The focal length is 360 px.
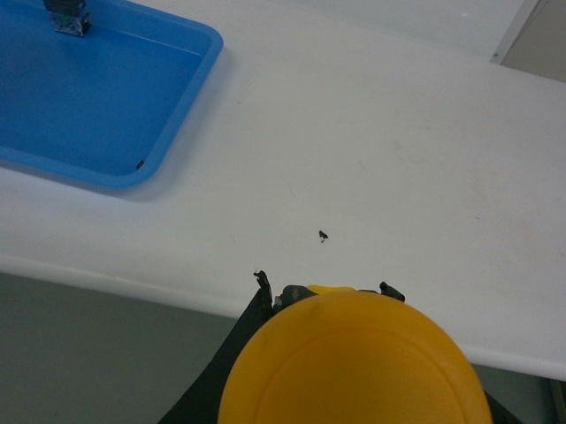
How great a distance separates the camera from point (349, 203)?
0.37 meters

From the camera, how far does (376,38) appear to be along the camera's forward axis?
54.5cm

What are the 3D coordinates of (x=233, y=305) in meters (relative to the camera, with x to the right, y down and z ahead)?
(-0.045, 0.071, 0.290)

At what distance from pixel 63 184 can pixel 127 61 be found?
0.18 meters

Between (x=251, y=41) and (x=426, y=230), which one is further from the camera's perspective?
(x=251, y=41)

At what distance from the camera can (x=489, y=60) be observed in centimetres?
58.9

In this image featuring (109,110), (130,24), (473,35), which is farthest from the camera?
(473,35)

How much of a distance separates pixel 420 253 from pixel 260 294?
295 millimetres

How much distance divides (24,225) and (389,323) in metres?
0.32

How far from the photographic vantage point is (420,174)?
0.41 m

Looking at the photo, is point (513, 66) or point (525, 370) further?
point (513, 66)

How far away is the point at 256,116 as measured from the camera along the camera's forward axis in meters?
0.41

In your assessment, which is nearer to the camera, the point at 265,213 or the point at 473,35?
the point at 265,213

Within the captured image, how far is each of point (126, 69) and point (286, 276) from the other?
0.30 m

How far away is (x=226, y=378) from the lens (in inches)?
2.78

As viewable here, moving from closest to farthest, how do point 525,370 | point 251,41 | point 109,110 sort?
point 525,370
point 109,110
point 251,41

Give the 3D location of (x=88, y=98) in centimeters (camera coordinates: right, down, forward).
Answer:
(-21.0, -12.7, 36.9)

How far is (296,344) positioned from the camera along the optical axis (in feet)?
0.22

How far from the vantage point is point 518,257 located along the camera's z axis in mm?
376

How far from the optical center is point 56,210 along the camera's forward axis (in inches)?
11.79

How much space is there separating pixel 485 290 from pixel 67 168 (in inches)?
15.64

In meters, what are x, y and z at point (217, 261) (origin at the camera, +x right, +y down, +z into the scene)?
(-0.061, 0.036, 0.306)

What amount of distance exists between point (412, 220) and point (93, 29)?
43.5cm
